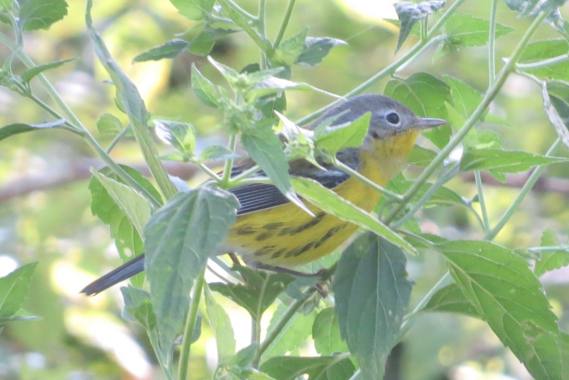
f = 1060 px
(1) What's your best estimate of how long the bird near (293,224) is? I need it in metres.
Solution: roughly 0.118 m
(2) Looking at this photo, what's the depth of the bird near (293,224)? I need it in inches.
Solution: roughly 12.1 in
